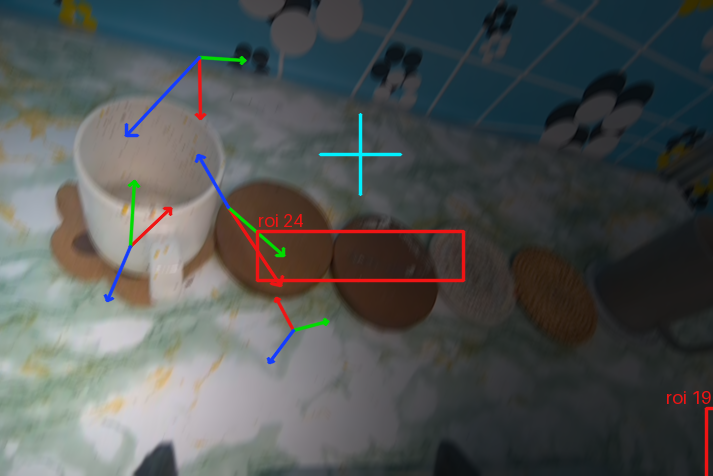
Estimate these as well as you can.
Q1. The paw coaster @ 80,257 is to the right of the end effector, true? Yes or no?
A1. no

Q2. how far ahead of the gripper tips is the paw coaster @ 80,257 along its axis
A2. 20.5 centimeters

